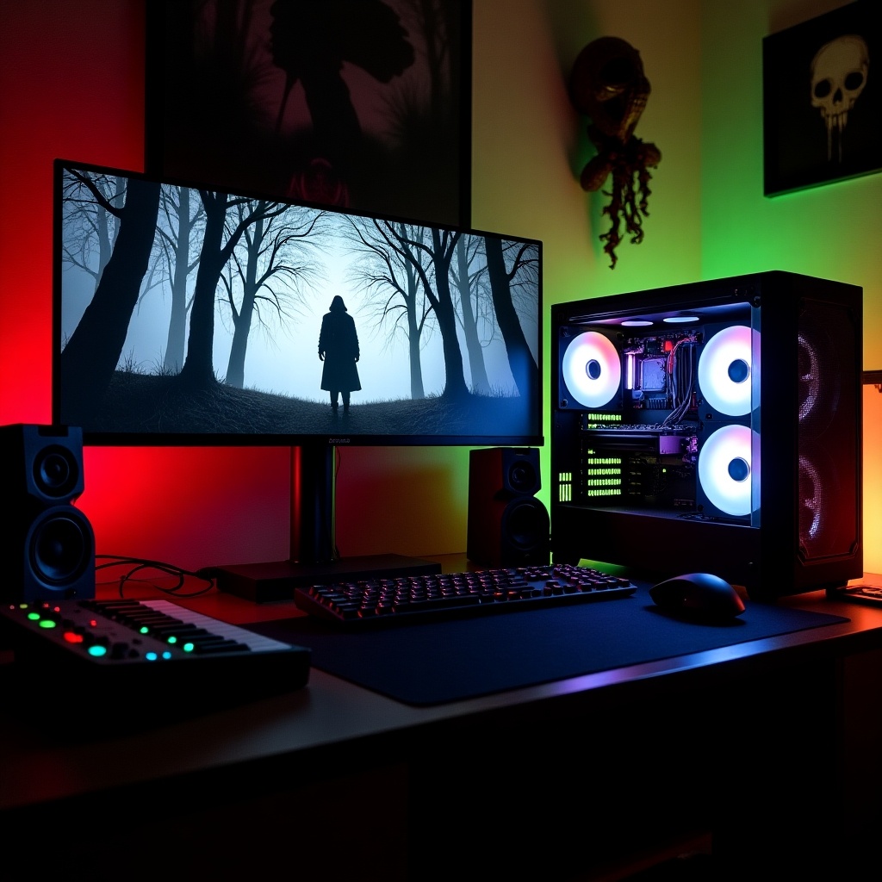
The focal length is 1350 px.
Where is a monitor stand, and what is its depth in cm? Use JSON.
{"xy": [313, 542], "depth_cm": 197.3}
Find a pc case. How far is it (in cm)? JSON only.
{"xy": [711, 432], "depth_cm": 199.0}
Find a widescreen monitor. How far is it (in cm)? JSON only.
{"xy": [286, 322], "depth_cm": 191.2}
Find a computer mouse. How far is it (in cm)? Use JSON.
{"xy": [698, 595], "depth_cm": 172.1}
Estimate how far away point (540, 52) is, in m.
2.55
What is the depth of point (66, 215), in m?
1.74
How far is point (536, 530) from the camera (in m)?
2.14
